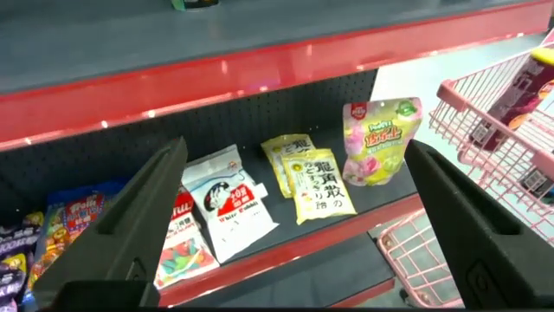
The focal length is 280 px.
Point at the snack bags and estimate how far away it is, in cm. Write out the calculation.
Position in the image: (320, 178)
Endpoints: (292, 189), (341, 178)
Size in the image = √((341 - 292)² + (189 - 178)²) = 50 px
True size ≈ 12.0 cm
Distance from the camera = focal length · true size / size in the image = 280 · 12.0 / 50 = 67.2 cm
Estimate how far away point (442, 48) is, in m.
0.324
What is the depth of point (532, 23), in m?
0.359
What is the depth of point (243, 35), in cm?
27.3
